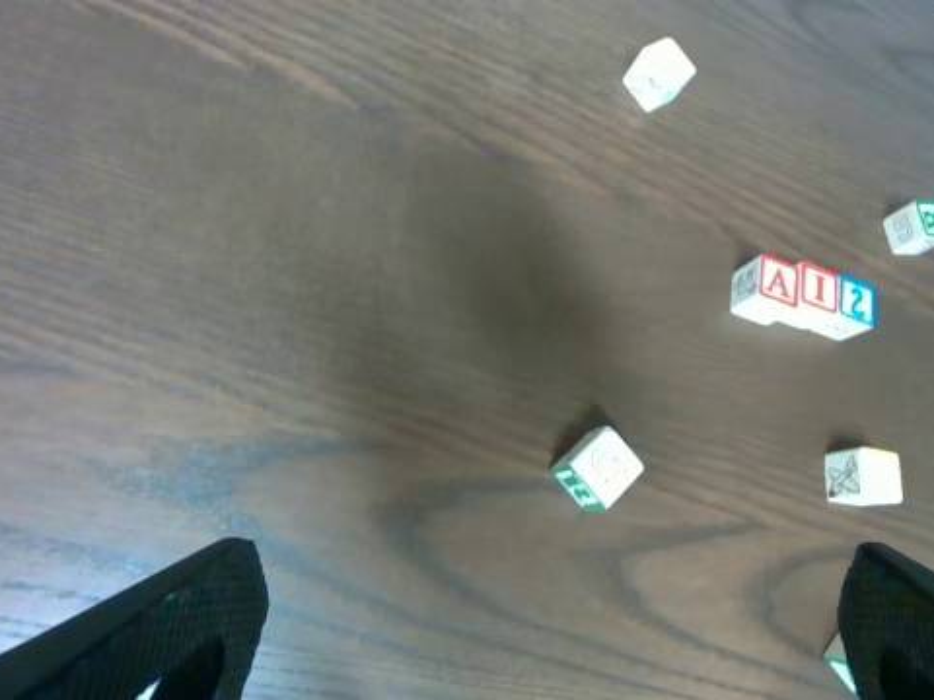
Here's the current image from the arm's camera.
Tell me how far the end effector's fingertips are from the green block at [571, 479]. I need it in mm. Return JSON. -> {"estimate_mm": 226}
